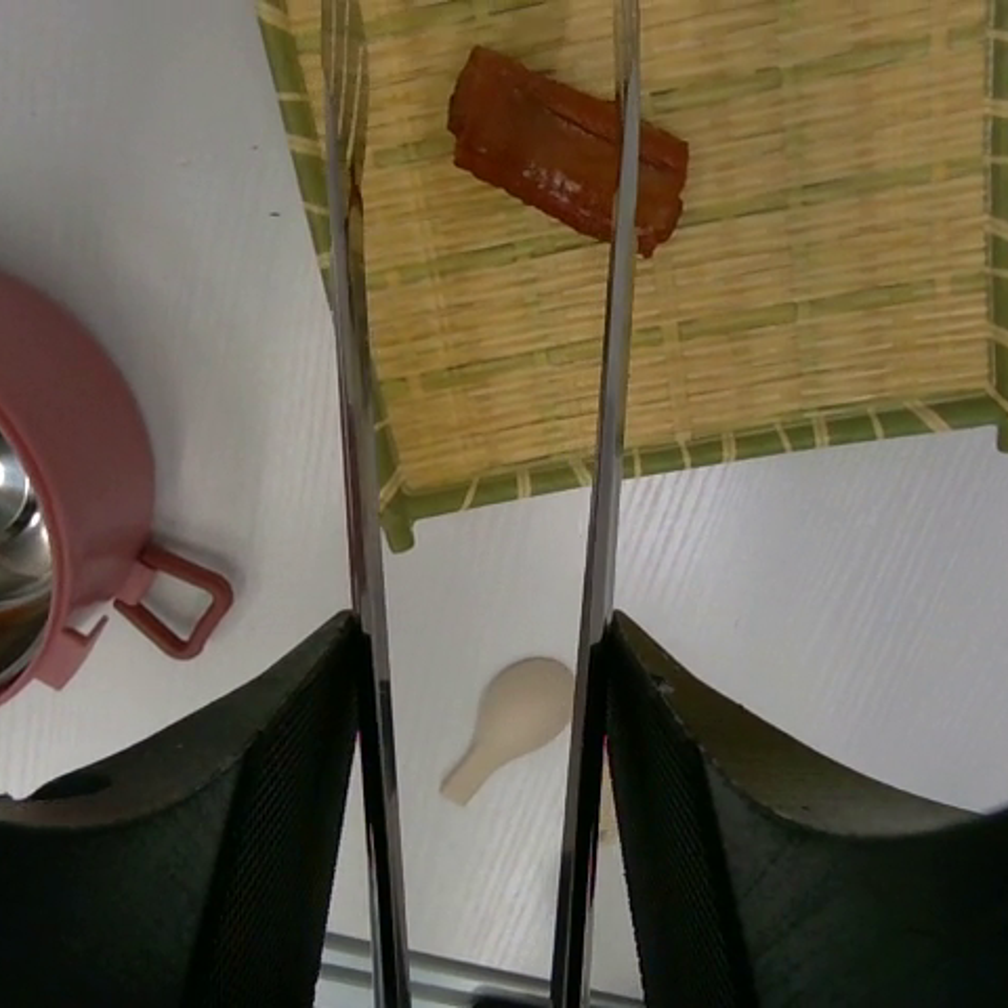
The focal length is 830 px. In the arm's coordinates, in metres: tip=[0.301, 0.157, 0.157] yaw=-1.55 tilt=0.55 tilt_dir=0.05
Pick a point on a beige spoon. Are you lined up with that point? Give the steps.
Beige spoon: pixel (528, 698)
Where the gripper would land: (490, 447)
Offset right in the image ≈ 0.015 m
Offset up in the image ≈ -0.104 m
Image right, in the arm's axes = (cos(yaw), sin(yaw)) = (cos(-1.55), sin(-1.55)) = (0.021, -1.000)
Image up, in the arm's axes = (-sin(yaw), cos(yaw)) = (1.000, 0.021)
Move = offset right * image right + offset up * image up = 0.015 * (0.021, -1.000) + (-0.104) * (1.000, 0.021) = (-0.104, -0.017) m
New position = tip + move = (0.301, 0.157) + (-0.104, -0.017) = (0.197, 0.140) m
Length of the move = sqrt((-0.104)^2 + (-0.017)^2) = 0.105 m
Lined up (within 0.02 m)? 0.105 >= 0.02, so no
